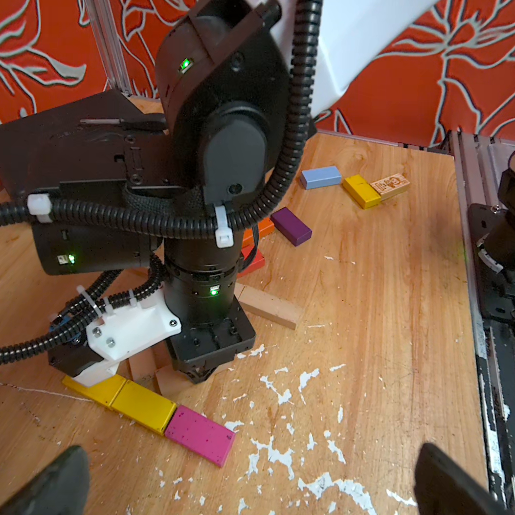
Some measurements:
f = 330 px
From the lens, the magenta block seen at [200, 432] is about 310 mm away.
